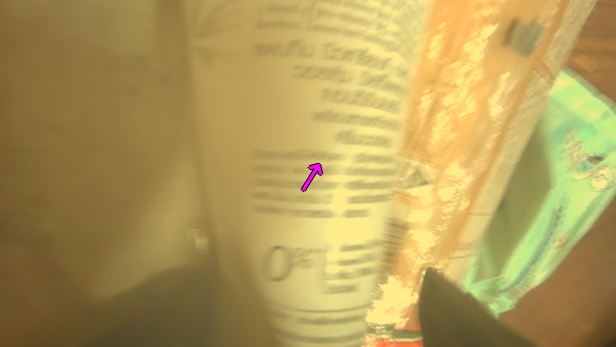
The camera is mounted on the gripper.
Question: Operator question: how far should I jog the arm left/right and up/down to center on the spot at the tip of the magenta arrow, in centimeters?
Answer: 0.3 centimeters to the right and 4.9 centimeters up, then it's aligned.

